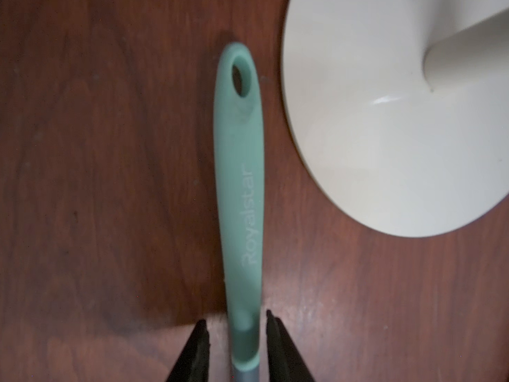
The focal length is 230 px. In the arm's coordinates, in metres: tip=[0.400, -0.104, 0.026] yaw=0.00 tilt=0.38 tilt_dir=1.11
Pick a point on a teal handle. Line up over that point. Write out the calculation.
Teal handle: pixel (238, 181)
Going straight down, the gripper lands at: (241, 326)
Gap right in the picture: about -0.001 m
Gap up in the picture: about 0.056 m
Picture right, in the arm's axes = (cos(yaw), sin(yaw)) = (cos(0.00), sin(0.00)) = (1.000, 0.000)
Picture up, in the arm's axes = (-sin(yaw), cos(yaw)) = (0.000, 1.000)
Move = gap right * picture right + gap up * picture up = -0.001 * (1.000, 0.000) + 0.056 * (0.000, 1.000) = (-0.001, 0.056) m
New position = tip + move = (0.400, -0.104) + (-0.001, 0.056) = (0.399, -0.048) m
Distance to move = sqrt((-0.001)^2 + 0.056^2) = 0.056 m
Lined up before moving (within 0.02 m)? 0.056 >= 0.02, so no
